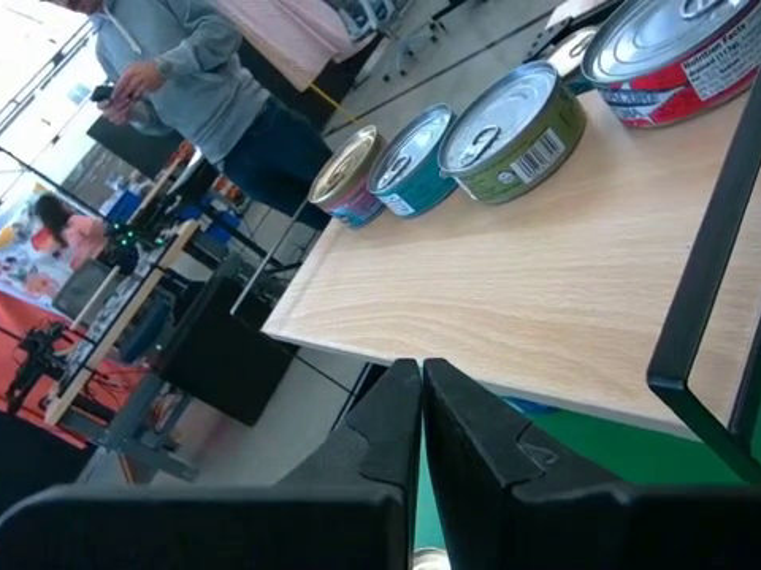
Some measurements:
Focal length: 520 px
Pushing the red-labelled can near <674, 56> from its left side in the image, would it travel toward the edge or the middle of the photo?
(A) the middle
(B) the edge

(B)

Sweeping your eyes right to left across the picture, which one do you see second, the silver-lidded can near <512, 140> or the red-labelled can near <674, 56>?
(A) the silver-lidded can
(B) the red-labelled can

(A)

